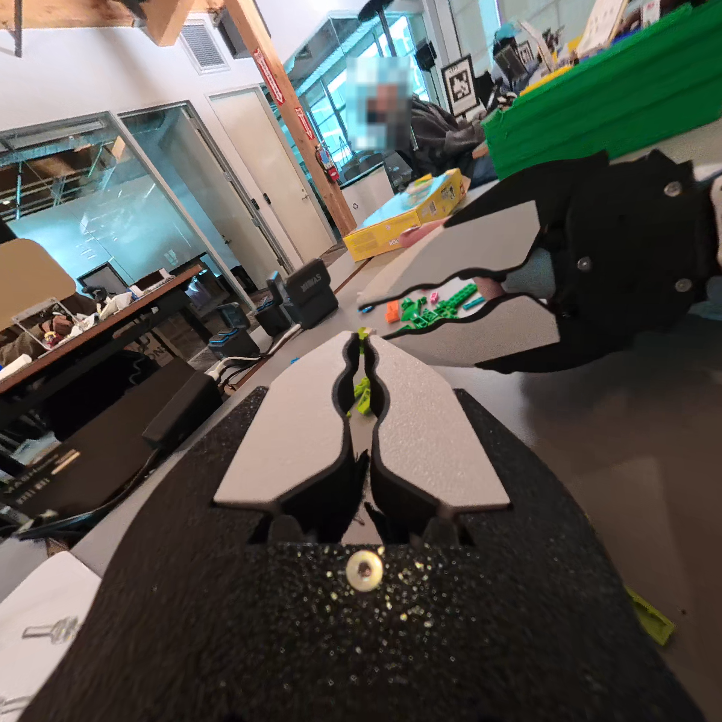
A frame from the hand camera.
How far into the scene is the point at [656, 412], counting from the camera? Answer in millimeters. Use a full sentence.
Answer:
The camera sees the point at [656, 412] at a depth of 157 millimetres.
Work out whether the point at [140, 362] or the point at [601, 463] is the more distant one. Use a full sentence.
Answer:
Between the point at [140, 362] and the point at [601, 463], the greater distance from the camera belongs to the point at [140, 362].
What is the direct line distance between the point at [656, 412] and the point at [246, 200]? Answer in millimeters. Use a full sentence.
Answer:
A string stretched from the point at [656, 412] to the point at [246, 200] would measure 4923 millimetres.
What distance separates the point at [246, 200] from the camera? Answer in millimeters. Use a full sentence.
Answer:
The camera is separated from the point at [246, 200] by 4182 millimetres.
